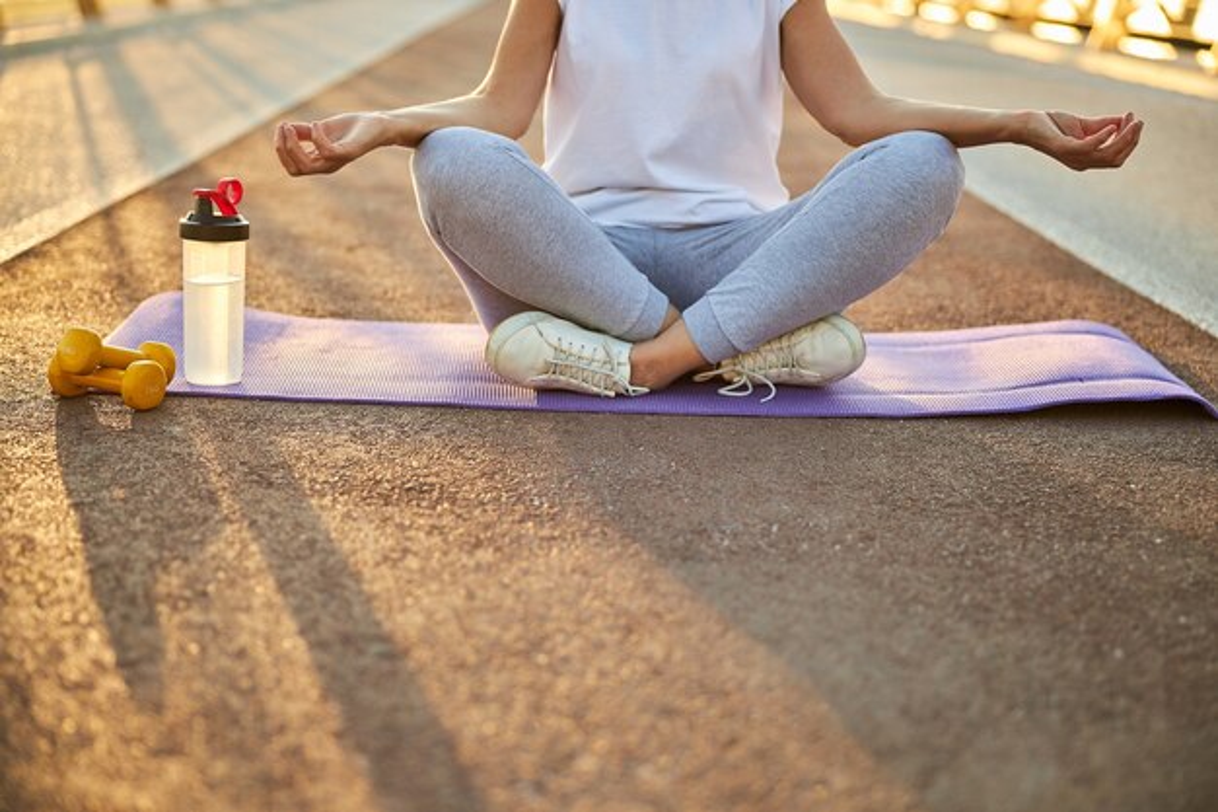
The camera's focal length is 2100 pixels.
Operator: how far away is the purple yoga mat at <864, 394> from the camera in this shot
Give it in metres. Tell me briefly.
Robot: It's about 2.72 m away.
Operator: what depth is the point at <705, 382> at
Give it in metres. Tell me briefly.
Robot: It's 2.75 m away.
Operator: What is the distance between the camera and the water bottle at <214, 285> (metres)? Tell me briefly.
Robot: 2.59 m from the camera.
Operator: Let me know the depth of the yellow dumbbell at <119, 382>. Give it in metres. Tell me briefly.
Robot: Close to 2.54 m.
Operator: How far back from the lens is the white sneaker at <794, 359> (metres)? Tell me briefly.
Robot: Around 2.67 m.
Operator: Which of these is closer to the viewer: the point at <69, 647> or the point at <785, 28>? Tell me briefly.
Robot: Closer: the point at <69, 647>
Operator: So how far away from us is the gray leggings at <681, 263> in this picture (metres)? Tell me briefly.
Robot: Somewhere near 2.75 m.
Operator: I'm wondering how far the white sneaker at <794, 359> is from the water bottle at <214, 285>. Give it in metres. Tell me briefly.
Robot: Around 0.73 m.
